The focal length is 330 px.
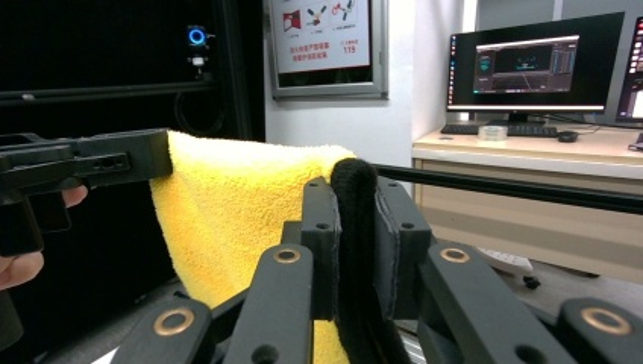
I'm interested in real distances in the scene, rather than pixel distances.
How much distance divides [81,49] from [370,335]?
138.0 centimetres

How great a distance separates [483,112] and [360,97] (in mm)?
628

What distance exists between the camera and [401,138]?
4.525 ft

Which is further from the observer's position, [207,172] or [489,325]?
[207,172]

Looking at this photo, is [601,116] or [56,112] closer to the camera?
[56,112]

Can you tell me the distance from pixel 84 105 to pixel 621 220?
1.828 metres

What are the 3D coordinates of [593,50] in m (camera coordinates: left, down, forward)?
(-1.047, -0.502, 1.256)

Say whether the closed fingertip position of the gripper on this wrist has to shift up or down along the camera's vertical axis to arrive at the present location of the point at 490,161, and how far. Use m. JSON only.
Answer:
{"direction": "up", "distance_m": 0.079}

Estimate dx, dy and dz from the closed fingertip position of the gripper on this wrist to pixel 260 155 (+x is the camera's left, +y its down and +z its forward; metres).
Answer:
(0.034, -0.017, 0.024)

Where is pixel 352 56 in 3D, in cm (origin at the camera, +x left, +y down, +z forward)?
(-13.3, -52.5, 138.4)

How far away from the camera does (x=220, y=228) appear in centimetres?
16.0

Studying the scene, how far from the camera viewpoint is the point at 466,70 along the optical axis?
1560mm

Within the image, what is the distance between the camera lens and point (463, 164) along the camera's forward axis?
125.2cm

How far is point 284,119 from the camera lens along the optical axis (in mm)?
1730

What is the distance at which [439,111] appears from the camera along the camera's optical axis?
1.588 meters

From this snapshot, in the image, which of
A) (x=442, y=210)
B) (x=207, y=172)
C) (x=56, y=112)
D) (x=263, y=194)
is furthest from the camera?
(x=442, y=210)

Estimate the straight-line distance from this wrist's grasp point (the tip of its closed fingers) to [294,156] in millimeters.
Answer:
27

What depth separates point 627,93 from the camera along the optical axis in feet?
3.954

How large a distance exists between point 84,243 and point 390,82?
1.388 meters

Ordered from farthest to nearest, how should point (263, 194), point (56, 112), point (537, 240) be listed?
1. point (537, 240)
2. point (56, 112)
3. point (263, 194)

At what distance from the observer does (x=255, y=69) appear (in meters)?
1.452

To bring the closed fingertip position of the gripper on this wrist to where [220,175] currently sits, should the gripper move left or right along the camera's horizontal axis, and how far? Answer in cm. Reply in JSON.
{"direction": "left", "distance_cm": 5.6}

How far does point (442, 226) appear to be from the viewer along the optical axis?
1421 mm

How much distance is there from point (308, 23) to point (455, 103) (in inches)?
31.83

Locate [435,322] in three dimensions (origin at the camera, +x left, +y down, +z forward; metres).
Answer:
(-0.024, 0.029, 0.069)

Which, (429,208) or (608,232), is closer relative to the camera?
(608,232)

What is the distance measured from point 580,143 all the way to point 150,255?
1828 mm
